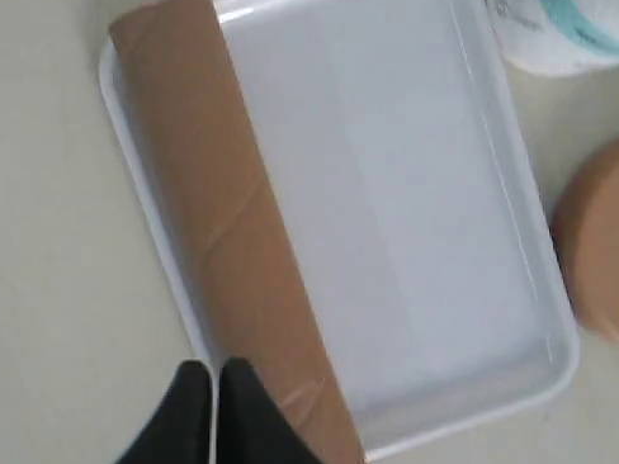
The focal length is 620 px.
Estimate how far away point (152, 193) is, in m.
0.328
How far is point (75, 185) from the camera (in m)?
0.327
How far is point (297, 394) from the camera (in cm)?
27.8
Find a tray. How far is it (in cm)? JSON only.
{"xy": [371, 75], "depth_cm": 32.8}
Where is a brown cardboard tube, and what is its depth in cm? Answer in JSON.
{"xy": [211, 174], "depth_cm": 27.0}
